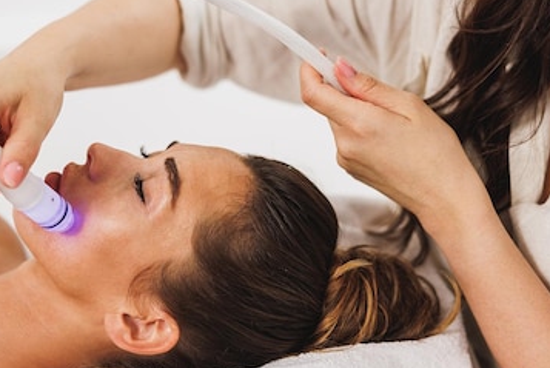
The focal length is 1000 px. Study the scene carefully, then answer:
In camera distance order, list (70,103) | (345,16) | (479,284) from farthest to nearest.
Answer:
(70,103) > (345,16) > (479,284)

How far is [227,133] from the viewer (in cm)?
211

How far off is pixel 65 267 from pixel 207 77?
0.41 metres

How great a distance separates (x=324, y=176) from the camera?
210 centimetres

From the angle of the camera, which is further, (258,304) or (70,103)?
(70,103)

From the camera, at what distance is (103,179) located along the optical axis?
4.22ft

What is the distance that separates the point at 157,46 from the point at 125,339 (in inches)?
16.9

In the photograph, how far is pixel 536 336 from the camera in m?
1.12

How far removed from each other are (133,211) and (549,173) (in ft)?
1.69

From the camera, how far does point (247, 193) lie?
4.21 ft

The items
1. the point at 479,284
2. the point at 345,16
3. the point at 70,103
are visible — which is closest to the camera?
the point at 479,284

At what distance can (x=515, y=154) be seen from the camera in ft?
4.04

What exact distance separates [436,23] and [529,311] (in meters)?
0.41

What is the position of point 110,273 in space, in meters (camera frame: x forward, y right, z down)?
(1.24, -0.20, 0.11)

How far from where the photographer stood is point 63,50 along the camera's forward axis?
1235 mm

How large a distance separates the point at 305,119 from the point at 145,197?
92 cm

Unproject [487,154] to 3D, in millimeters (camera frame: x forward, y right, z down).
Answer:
(1264, 269, -37)

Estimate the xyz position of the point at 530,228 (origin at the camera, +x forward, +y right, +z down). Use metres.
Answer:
(1.21, 0.31, 0.05)

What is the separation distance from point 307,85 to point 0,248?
0.70 metres

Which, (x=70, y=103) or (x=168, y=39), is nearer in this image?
(x=168, y=39)

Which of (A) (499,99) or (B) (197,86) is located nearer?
(A) (499,99)

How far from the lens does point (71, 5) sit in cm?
216

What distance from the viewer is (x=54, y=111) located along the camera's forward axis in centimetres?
114
